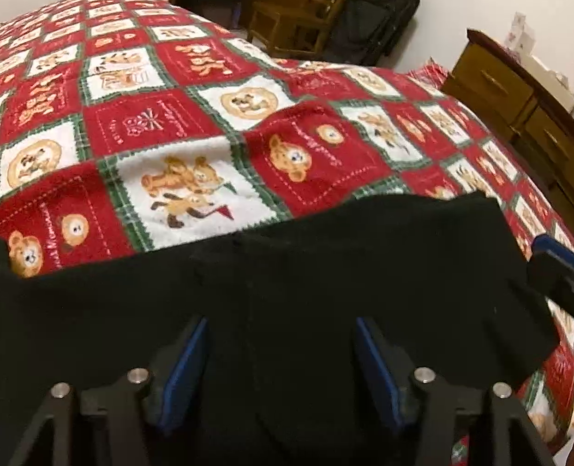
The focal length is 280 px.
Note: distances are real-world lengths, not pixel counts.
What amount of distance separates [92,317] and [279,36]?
5.924 feet

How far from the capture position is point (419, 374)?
0.07 meters

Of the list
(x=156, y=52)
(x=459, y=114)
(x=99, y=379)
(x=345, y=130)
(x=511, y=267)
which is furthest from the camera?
(x=459, y=114)

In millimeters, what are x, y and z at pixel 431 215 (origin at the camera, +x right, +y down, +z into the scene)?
(92, -12, 163)

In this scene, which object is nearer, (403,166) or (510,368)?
(510,368)

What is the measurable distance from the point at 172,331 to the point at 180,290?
18 millimetres

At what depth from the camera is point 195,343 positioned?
0.283 feet

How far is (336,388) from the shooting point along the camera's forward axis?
10.0cm

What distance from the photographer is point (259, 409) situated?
0.299ft

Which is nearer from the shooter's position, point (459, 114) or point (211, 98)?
point (211, 98)

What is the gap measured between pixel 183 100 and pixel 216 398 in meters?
0.22

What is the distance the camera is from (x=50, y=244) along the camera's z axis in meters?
0.12

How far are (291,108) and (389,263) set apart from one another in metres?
0.14

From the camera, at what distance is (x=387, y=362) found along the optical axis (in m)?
0.08

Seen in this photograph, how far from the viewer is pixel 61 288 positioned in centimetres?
9.3

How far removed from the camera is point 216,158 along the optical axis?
17.3cm

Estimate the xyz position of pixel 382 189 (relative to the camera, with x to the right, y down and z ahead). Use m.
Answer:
(0.065, -0.030, 0.184)

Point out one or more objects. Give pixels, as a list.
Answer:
- wooden dresser (534,118)
